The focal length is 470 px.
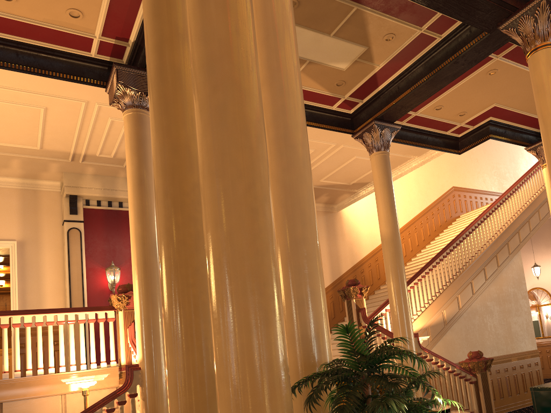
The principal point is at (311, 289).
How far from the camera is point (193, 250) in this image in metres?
2.87

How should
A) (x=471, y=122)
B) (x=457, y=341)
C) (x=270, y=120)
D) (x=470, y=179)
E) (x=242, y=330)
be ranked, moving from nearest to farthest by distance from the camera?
(x=242, y=330) → (x=270, y=120) → (x=471, y=122) → (x=457, y=341) → (x=470, y=179)

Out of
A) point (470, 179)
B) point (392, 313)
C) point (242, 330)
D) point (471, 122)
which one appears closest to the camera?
point (242, 330)

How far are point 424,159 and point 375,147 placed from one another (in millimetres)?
3245

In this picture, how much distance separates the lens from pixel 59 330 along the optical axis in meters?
6.44

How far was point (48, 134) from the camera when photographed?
826 cm

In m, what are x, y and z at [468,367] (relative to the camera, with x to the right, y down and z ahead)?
(3.02, 1.49, 8.99)

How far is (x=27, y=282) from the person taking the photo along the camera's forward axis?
9.65 m

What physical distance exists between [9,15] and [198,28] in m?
4.62

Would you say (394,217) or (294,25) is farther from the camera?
(394,217)

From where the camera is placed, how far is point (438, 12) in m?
5.75

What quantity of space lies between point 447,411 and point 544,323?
11.3 metres

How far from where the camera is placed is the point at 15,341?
6148 millimetres

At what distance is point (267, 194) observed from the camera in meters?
2.27

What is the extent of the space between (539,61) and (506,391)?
7813mm

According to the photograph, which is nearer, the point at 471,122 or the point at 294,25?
the point at 294,25

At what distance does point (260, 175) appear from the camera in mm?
2248

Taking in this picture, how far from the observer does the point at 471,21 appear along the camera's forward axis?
19.7 feet

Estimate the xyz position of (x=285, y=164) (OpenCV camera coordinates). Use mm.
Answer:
(-207, -905, 3387)

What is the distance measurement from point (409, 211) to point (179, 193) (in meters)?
13.9

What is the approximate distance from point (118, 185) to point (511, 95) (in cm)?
823

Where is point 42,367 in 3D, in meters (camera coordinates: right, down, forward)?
(-3.60, 1.04, 6.26)
